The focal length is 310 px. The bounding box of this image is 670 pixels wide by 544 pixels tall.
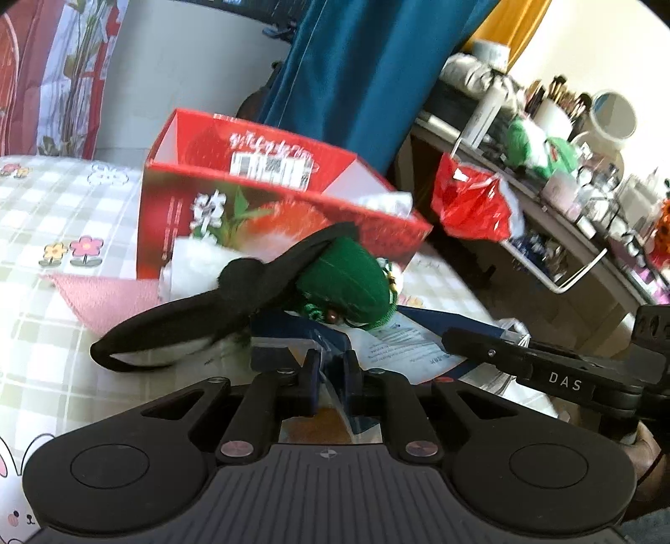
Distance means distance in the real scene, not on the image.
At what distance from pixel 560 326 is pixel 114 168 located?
1.153 meters

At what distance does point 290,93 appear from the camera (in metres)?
0.473

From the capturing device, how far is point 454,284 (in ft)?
1.871

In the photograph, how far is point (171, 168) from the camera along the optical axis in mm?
207

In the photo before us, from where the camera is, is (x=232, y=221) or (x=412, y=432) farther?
(x=232, y=221)

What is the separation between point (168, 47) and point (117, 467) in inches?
80.34

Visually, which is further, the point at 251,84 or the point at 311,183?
the point at 251,84

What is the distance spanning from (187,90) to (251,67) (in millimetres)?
423

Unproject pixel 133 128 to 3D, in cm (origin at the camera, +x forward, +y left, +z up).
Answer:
(147.3, 120.9, 94.8)

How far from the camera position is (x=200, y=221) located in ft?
0.807

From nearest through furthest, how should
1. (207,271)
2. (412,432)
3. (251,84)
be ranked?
(412,432), (207,271), (251,84)

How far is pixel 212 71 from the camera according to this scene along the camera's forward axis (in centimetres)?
149.2

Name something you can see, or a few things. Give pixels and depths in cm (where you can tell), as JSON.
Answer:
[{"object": "pink cloth", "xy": [104, 297], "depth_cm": 21.7}, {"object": "red strawberry box", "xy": [260, 201], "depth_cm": 25.3}, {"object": "green knitted pouch", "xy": [347, 285]}, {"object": "red plastic bag", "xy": [468, 201], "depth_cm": 47.5}, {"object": "black-and-white eye mask", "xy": [201, 327]}, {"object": "cluttered shelf", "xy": [544, 176]}]

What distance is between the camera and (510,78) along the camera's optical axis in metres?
0.538

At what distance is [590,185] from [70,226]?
107.0 cm

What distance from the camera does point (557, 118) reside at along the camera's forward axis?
615 mm

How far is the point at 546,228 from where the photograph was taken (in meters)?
0.460

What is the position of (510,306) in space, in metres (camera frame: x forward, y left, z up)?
(0.851, -0.556, -0.073)
